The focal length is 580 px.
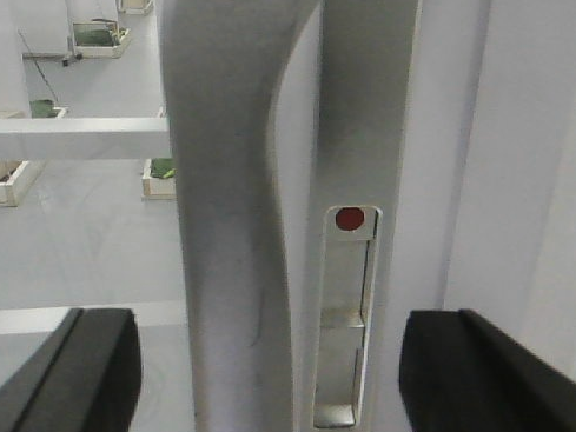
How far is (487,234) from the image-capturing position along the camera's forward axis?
7.63 inches

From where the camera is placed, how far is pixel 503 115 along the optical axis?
17.7 cm

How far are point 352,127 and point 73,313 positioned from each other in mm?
102

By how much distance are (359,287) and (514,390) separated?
0.114 m

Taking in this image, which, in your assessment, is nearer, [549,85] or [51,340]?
[51,340]

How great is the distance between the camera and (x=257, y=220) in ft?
0.393

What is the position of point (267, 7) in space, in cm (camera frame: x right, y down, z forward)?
(-0.3, -3.6, 9.9)

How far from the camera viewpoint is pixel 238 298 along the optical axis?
124 mm

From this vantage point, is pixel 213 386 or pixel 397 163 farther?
pixel 397 163

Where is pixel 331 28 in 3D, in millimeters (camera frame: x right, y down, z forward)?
(12, -52, 160)

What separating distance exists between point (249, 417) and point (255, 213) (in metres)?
0.051

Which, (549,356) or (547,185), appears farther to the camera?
(549,356)

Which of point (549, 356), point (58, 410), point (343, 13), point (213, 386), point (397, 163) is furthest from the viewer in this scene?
point (549, 356)

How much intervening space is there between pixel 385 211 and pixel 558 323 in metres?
0.083

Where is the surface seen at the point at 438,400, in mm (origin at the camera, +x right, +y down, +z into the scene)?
(22, 27, 89)

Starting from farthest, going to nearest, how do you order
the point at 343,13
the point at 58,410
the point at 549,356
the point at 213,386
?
the point at 549,356
the point at 343,13
the point at 213,386
the point at 58,410

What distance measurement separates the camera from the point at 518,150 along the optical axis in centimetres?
18.2

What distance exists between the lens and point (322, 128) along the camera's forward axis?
172 millimetres

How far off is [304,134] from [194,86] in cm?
11.0

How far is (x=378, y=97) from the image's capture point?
6.70 inches

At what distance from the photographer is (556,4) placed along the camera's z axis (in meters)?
0.164

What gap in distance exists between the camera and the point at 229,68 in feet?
0.346

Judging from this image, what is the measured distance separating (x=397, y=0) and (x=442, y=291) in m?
0.099
